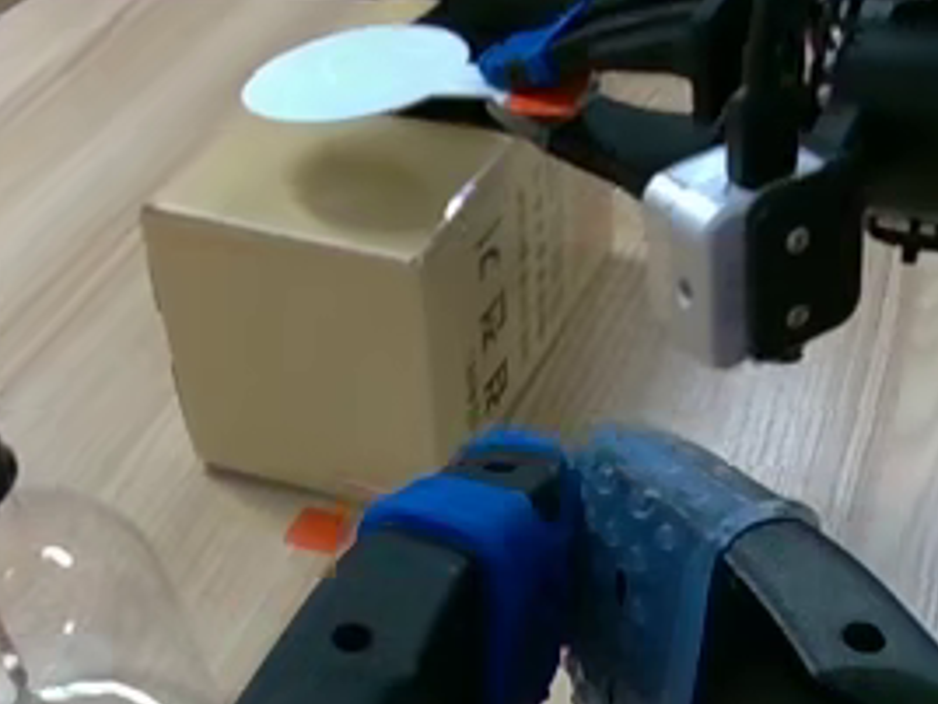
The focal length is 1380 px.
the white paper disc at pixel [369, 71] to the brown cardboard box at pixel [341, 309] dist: 7.0 cm.
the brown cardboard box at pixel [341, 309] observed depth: 41.5 cm.
